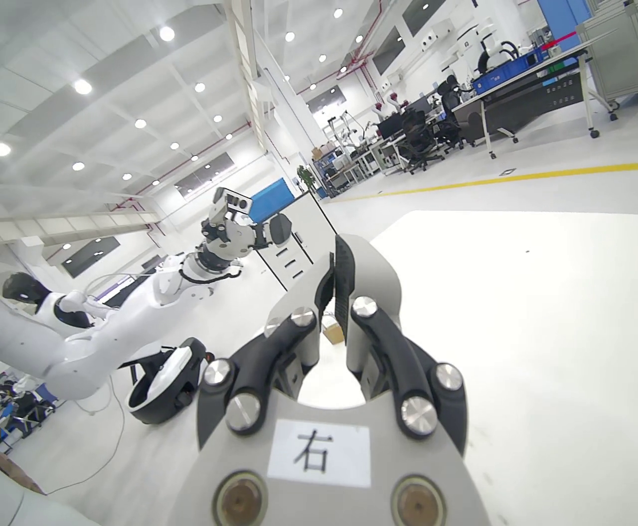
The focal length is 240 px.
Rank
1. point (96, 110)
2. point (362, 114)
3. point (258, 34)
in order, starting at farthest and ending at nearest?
point (362, 114)
point (258, 34)
point (96, 110)

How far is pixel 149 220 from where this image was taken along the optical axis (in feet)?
18.303

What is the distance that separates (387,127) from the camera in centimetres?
407.8

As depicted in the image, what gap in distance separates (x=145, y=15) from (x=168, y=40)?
485mm

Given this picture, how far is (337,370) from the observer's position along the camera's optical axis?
1.165ft

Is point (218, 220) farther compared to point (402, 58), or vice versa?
point (402, 58)

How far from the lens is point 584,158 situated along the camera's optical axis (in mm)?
1595

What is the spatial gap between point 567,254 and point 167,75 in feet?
16.900

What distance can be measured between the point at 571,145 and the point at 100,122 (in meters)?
5.784

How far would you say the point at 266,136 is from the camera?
6297 millimetres

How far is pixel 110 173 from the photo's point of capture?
442.7 centimetres

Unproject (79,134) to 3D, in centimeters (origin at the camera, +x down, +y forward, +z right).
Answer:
(-174.6, 324.3, -372.3)

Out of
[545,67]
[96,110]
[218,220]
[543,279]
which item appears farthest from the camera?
[96,110]

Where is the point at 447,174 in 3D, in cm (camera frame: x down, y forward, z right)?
(-98.1, 305.8, 157.6)

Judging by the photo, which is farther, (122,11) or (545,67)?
(122,11)

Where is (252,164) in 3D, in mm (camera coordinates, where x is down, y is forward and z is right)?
(-2319, 6302, -1913)

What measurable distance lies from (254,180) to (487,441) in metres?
6.761

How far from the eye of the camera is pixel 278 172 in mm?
6467

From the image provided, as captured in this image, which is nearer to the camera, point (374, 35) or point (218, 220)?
point (218, 220)

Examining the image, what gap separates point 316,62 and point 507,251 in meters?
6.945

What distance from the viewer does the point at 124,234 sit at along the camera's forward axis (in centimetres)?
518.4

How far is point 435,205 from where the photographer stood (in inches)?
96.92

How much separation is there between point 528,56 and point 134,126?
5485mm
